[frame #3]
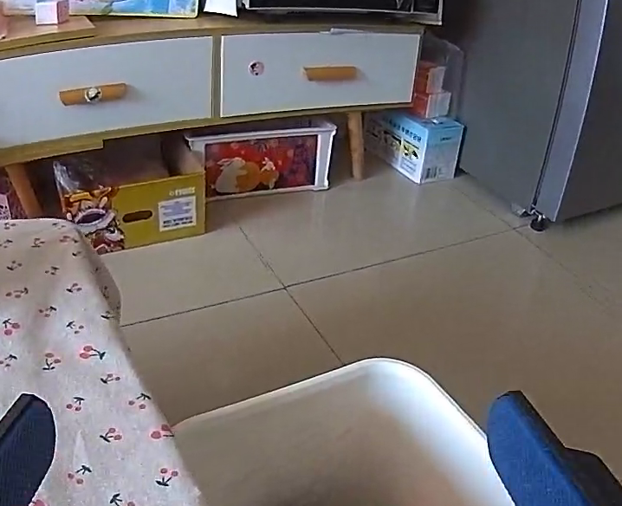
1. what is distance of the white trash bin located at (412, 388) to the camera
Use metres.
0.414 metres
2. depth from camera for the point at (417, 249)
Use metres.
1.079 metres
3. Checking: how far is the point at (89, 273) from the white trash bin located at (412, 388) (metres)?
0.279 metres
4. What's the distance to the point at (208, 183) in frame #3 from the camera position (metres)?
1.140 metres
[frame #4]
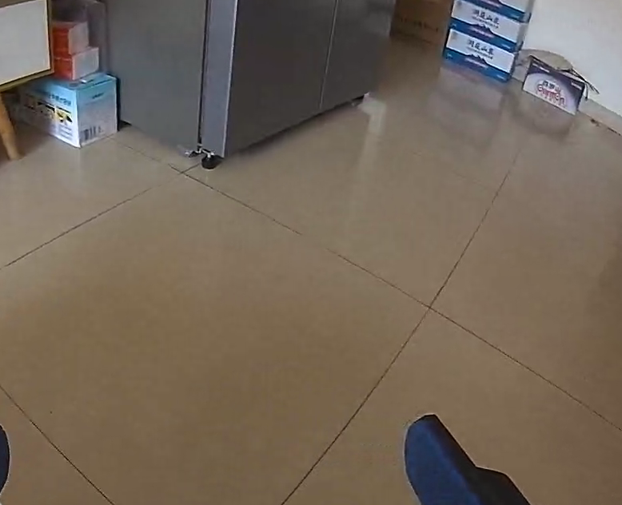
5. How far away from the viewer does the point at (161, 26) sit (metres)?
0.936 metres
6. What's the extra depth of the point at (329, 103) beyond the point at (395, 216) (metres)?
0.311 metres
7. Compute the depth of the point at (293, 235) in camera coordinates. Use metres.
0.938 metres
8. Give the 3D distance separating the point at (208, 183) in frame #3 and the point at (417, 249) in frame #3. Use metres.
0.467 metres
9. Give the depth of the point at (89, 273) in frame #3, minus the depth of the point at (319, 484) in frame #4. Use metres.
-0.138 metres
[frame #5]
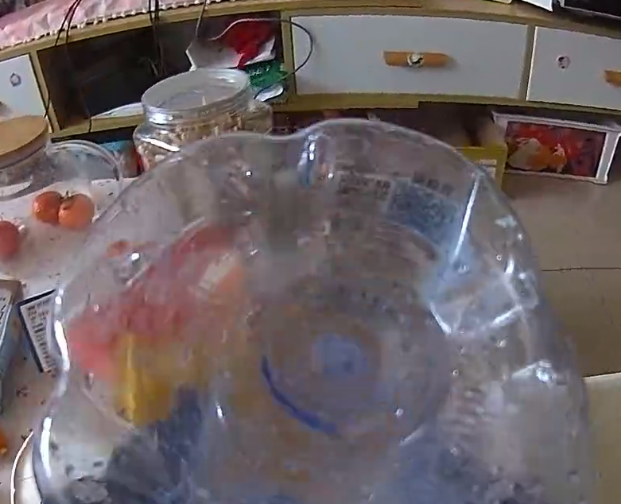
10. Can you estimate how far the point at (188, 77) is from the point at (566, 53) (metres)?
0.835 metres
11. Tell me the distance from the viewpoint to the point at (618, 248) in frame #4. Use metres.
1.248 metres
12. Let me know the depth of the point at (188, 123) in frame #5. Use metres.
0.337 metres
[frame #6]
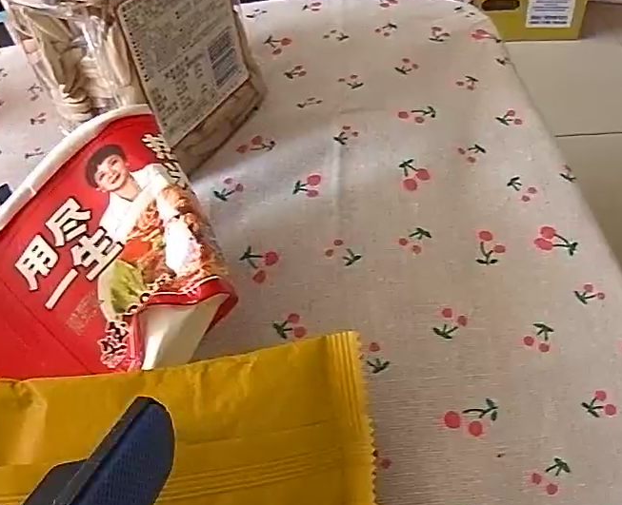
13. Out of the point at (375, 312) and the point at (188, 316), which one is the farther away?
The point at (375, 312)
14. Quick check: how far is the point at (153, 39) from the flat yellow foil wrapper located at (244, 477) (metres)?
0.165 metres
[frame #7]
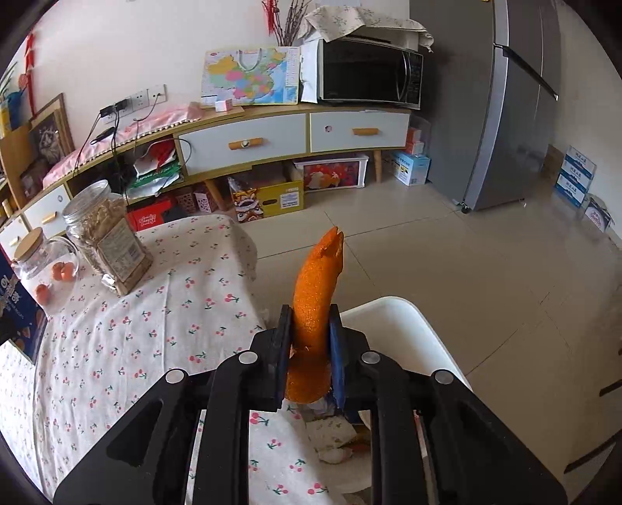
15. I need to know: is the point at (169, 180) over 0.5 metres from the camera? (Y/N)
Y
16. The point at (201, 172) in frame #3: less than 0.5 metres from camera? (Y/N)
N
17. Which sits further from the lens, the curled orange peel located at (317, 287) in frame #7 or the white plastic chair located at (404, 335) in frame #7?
The white plastic chair
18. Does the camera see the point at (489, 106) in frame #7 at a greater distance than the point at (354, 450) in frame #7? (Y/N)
Y
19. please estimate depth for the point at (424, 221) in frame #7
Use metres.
0.910 metres
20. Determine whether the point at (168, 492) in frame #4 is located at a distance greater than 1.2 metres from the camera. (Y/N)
N
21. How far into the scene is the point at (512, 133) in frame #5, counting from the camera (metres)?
1.035 metres
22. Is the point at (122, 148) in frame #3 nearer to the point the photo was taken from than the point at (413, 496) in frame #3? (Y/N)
N
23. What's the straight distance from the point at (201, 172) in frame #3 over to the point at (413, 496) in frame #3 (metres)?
0.732 metres
